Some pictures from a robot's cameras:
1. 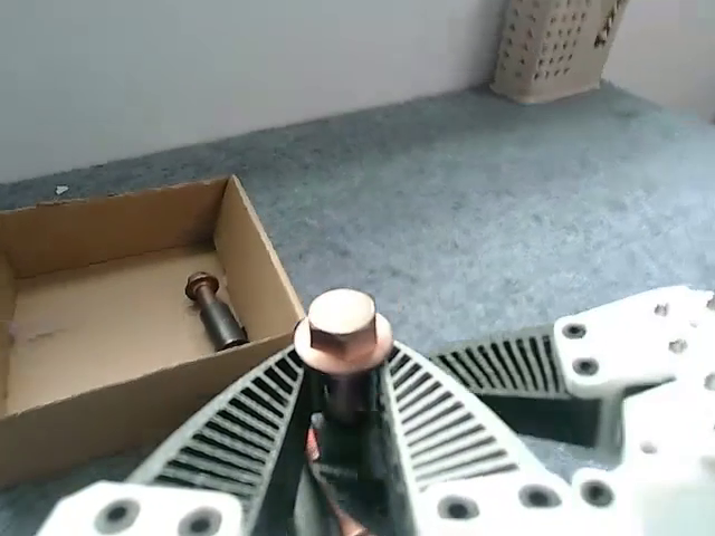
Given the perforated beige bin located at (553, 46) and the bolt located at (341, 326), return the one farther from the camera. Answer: The perforated beige bin lies farther out.
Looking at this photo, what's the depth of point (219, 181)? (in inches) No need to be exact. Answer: 13 inches, roughly.
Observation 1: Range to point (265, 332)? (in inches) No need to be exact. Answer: The camera is 11 inches from point (265, 332).
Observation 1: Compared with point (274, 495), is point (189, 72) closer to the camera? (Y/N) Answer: N
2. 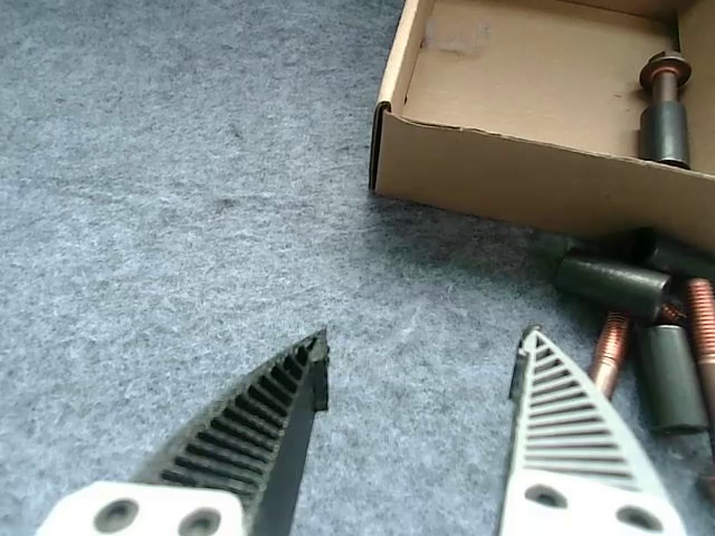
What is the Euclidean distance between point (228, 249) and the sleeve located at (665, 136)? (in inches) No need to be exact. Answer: I get 7 inches.
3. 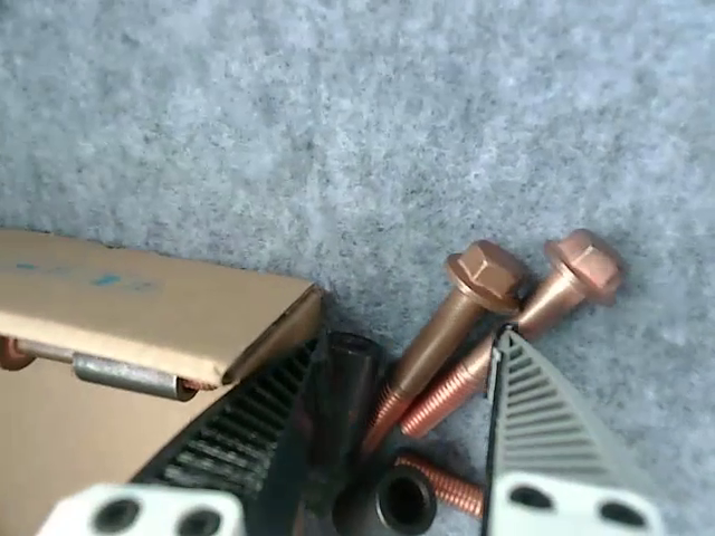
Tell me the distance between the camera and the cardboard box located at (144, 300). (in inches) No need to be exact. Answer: I'd say 4 inches.
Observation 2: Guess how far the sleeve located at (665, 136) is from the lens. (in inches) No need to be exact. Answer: Looks like 8 inches.
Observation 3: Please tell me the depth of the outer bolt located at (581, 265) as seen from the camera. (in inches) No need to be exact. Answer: About 5 inches from the camera.
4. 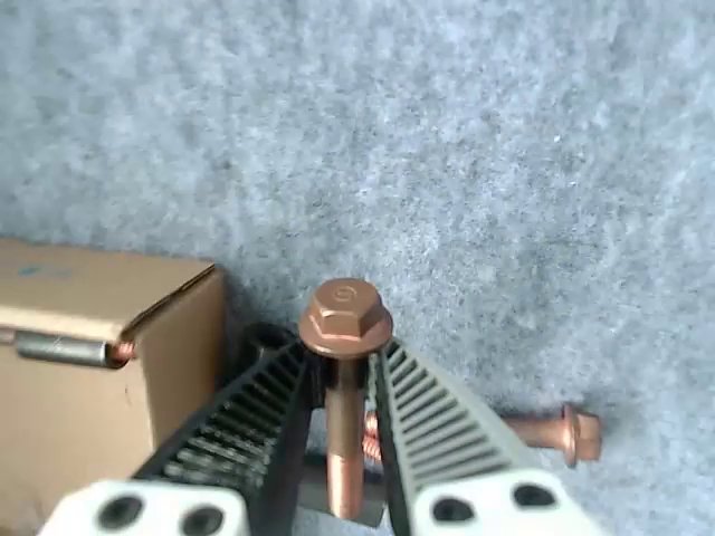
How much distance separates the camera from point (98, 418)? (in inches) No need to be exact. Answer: Close to 8 inches.
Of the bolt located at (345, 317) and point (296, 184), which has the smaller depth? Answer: It's the bolt located at (345, 317).
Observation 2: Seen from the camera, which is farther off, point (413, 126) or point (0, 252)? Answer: That would be point (0, 252).
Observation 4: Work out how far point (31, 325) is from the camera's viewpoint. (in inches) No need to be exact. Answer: About 5 inches from the camera.
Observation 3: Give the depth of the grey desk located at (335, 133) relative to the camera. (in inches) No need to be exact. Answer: Roughly 5 inches from the viewpoint.
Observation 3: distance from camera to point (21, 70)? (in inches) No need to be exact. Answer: It's about 6 inches away.
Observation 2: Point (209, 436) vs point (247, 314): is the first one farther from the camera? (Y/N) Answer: N
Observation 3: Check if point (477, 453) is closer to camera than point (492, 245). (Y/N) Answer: N
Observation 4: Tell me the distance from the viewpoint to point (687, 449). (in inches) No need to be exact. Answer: Roughly 6 inches from the viewpoint.
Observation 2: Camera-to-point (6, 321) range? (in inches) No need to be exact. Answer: It's roughly 7 inches from the lens.
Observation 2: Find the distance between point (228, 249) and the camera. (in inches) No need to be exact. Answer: Depth: 8 inches.
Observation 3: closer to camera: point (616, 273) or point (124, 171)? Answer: Point (616, 273) is closest.
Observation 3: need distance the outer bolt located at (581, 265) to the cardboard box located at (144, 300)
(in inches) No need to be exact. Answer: 4 inches or so.
